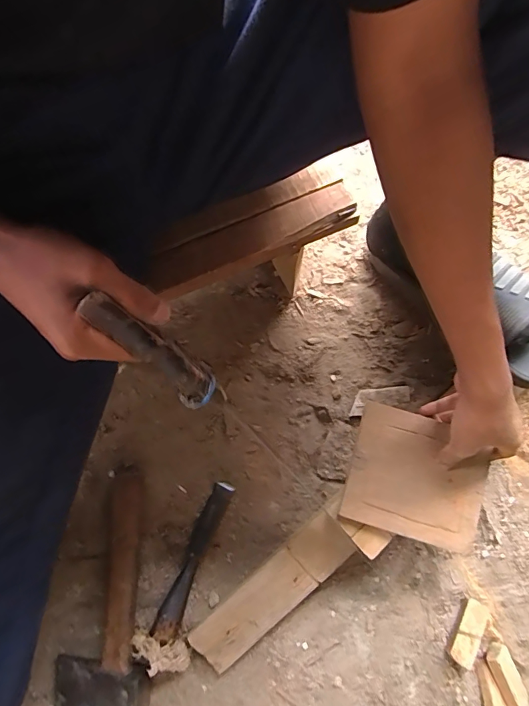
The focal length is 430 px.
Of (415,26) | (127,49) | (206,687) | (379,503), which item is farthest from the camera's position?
(206,687)

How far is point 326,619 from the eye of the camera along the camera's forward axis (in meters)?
0.514

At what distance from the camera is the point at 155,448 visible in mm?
538

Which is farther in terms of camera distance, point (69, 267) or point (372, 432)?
point (372, 432)

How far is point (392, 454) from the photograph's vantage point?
45.6cm

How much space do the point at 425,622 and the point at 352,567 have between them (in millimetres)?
100

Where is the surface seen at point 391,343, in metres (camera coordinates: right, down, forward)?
(0.167, -0.013, 0.566)

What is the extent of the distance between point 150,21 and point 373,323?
0.402 m

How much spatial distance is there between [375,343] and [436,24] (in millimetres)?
383

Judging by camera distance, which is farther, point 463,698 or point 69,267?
point 463,698

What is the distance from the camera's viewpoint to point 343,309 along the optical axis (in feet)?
1.864

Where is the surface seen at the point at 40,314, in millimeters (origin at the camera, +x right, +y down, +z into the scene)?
(-139, -24, 267)

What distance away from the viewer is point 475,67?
239 mm

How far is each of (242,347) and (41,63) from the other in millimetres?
350

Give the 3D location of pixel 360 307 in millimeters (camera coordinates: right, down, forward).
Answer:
(127, -60, 571)

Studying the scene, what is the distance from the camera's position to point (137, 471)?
21.01 inches

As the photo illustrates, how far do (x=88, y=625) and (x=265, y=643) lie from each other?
0.212 meters

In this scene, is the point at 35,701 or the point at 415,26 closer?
the point at 415,26

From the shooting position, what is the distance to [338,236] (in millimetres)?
594

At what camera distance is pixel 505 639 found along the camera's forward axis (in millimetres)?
510

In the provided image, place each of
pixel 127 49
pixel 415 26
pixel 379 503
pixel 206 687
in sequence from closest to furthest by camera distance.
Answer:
pixel 415 26, pixel 127 49, pixel 379 503, pixel 206 687

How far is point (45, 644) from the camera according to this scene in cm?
50.7

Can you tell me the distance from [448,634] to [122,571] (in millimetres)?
388
